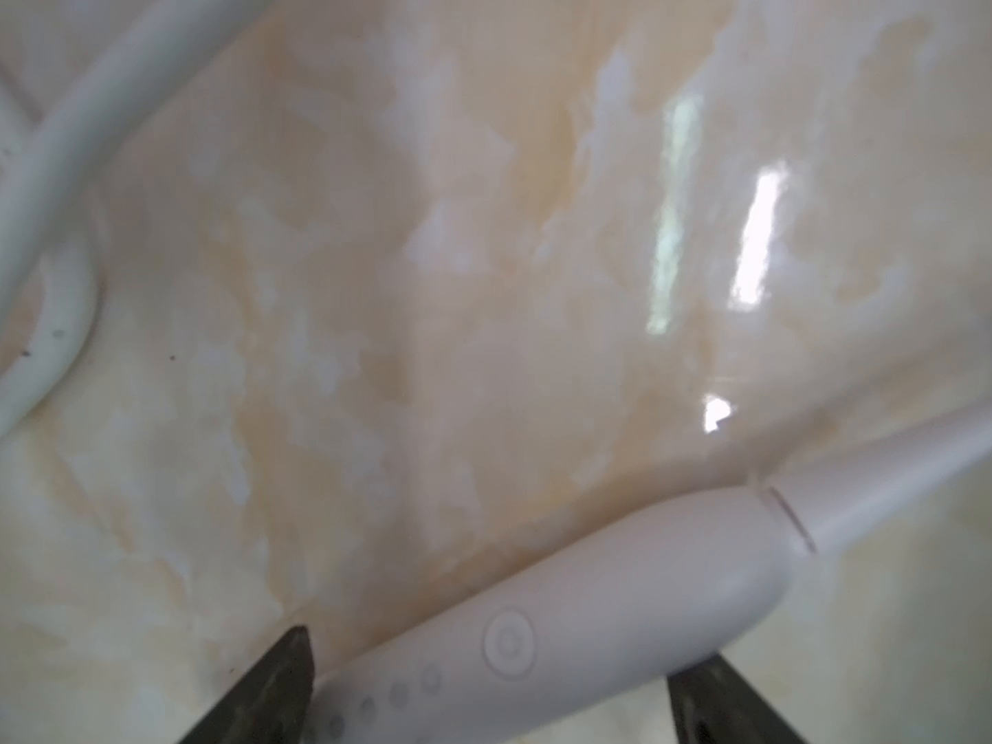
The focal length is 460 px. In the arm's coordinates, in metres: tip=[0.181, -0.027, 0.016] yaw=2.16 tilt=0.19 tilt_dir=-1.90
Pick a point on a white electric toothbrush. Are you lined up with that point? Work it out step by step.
White electric toothbrush: pixel (560, 630)
Going straight down, the gripper lands at: (493, 658)
Offset right in the image ≈ 0.012 m
Offset up in the image ≈ 0.021 m
Image right, in the arm's axes = (cos(yaw), sin(yaw)) = (cos(2.16), sin(2.16)) = (-0.556, 0.831)
Image up, in the arm's axes = (-sin(yaw), cos(yaw)) = (-0.831, -0.556)
Move = offset right * image right + offset up * image up = 0.012 * (-0.556, 0.831) + 0.021 * (-0.831, -0.556) = (-0.024, -0.002) m
New position = tip + move = (0.181, -0.027) + (-0.024, -0.002) = (0.157, -0.029) m
Length of the move = sqrt((-0.024)^2 + (-0.002)^2) = 0.024 m
Lined up (within 0.02 m)? 0.024 >= 0.02, so no
